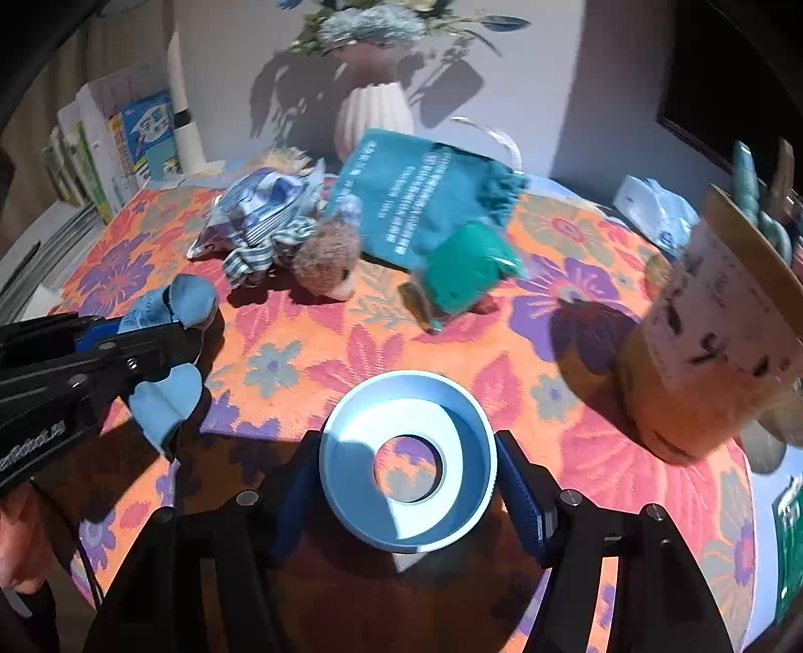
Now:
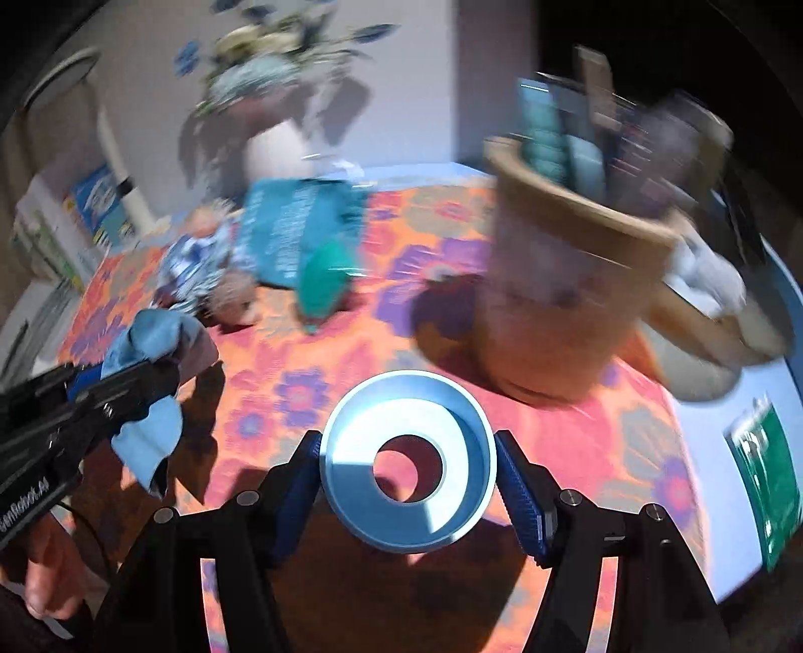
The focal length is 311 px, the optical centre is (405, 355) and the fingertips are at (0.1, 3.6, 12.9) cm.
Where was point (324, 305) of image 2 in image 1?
[464, 298]
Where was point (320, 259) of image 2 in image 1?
[464, 240]
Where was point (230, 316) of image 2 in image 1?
[321, 281]
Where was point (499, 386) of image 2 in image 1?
[641, 435]
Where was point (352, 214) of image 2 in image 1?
[505, 200]
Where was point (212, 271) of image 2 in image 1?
[299, 218]
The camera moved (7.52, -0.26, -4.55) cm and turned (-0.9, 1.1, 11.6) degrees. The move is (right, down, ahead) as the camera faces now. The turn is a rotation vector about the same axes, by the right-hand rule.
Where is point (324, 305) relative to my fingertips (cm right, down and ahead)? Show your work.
Same point in image 1: (464, 298)
Lens distortion: small
Without the rotation = (464, 298) rotated by (0.9, -1.1, -11.6) degrees = (445, 283)
Disparity in x = 445 - 324 = 121 px
Pixels from centre = 445 - 405 = 40 px
Depth = (focal length × move right - pixels from centre × move ahead) / disparity = (311 × 7.52 - 40 × (-4.55)) / 121 = (2338.72 - (-182)) / 121 = 2520.72 / 121 = 20.8 cm
Right of the camera ≈ -5.6 cm
Down from the camera ≈ -3.5 cm
Offset = (right, down, depth) - fingertips = (-5.6, -3.5, 20.8) - (0.1, 3.6, 12.9) = (-5.7, -7.1, 7.9) cm
Would the fingertips close on that exact spot? no
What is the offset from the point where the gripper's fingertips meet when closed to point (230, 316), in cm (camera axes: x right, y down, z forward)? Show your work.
Same point in image 1: (321, 281)
Lens distortion: too large to triangulate
Estimated depth ≈ 20.8 cm
Right of the camera ≈ -13.3 cm
Down from the camera ≈ -3.0 cm
Offset = (right, down, depth) - fingertips = (-13.3, -3.0, 20.8) - (0.1, 3.6, 12.9) = (-13.4, -6.6, 7.9) cm
Would the fingertips close on that exact spot? no
